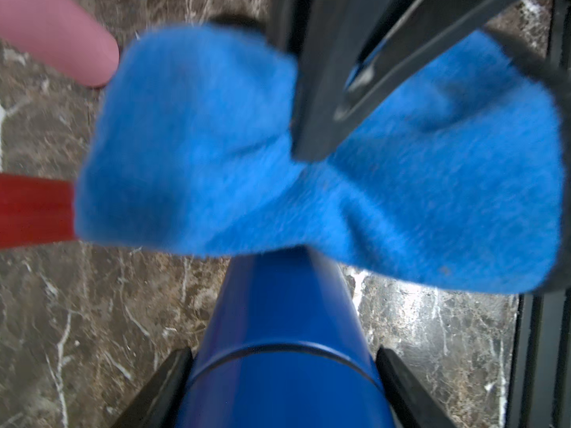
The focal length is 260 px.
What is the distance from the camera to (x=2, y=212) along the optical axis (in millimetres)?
209

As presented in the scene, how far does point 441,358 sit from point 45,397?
46.2 cm

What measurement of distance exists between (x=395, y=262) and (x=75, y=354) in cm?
39.6

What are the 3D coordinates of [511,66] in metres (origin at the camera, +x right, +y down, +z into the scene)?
(0.070, -0.043, 0.082)

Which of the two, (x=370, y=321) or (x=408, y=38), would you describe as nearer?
(x=408, y=38)

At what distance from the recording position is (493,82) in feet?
0.273

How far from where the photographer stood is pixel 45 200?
24.7 cm

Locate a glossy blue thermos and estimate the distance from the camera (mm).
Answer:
(275, 343), 71 mm

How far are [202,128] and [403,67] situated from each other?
0.185 ft

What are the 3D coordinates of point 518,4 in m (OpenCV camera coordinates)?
(0.242, -0.204, 0.276)

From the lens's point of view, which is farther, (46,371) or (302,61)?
(46,371)

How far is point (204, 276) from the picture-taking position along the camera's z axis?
0.990ft

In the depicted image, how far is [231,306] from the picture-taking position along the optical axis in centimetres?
8.7

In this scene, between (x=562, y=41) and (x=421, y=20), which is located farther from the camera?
(x=562, y=41)

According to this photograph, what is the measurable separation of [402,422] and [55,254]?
1.289 feet

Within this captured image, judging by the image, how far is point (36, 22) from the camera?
21.7 centimetres

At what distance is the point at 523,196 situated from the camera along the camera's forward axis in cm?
7.2

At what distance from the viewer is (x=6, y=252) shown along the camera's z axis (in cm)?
32.0
